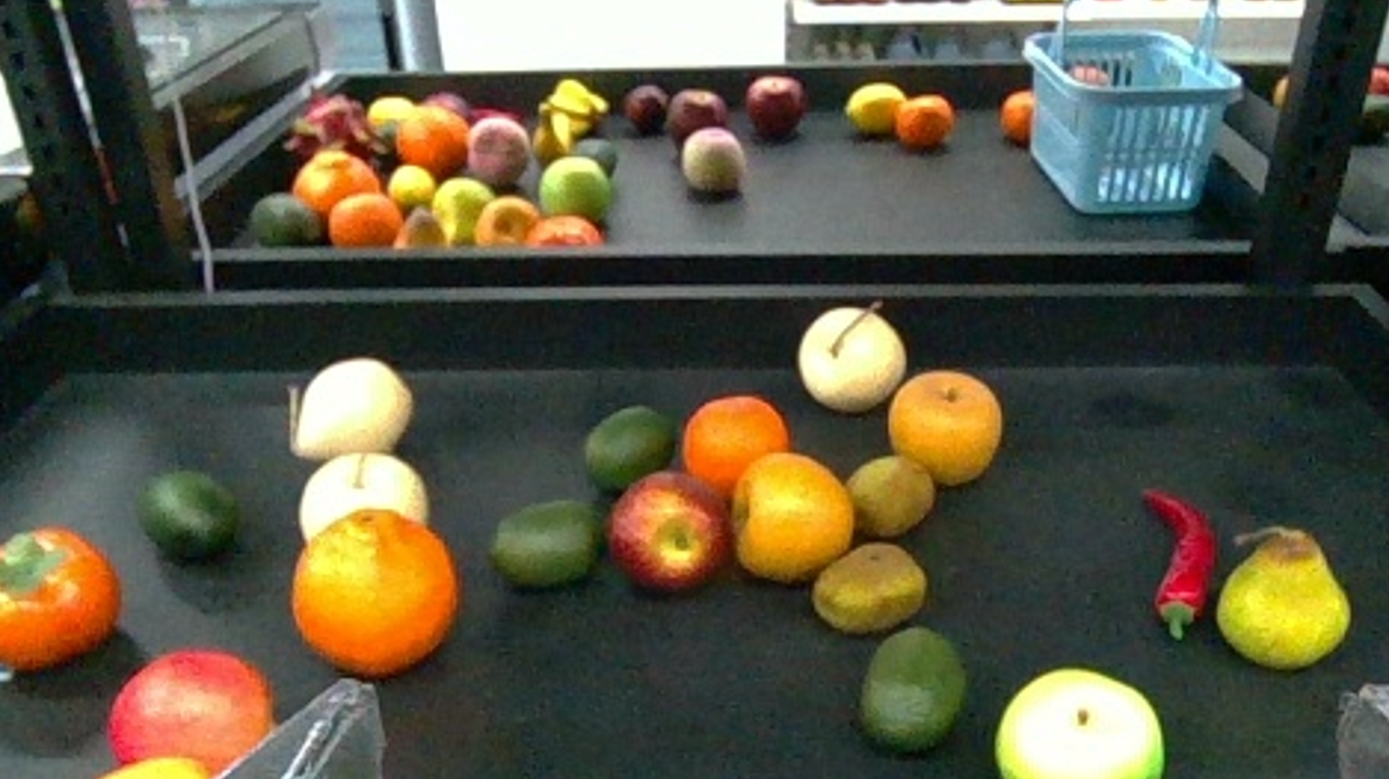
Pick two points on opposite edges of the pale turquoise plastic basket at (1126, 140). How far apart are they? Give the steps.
Physical span ≈ 26.7 cm
Opposite edges: (1033, 99), (1237, 90)
Span in pixels = √((1237 − 1033)² + (99 − 90)²) = 204 px
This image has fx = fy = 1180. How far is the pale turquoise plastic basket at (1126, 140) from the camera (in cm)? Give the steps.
Distance from the camera = focal length × physical span / span in pixels = 1180 × 26.7 / 204 = 154.4 cm
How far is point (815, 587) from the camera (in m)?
0.76
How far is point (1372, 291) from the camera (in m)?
1.07
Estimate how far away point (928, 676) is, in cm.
64.1
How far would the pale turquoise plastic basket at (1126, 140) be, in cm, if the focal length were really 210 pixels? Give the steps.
Distance from the camera = focal length × physical span / span in pixels = 210 × 26.7 / 204 = 27.5 cm
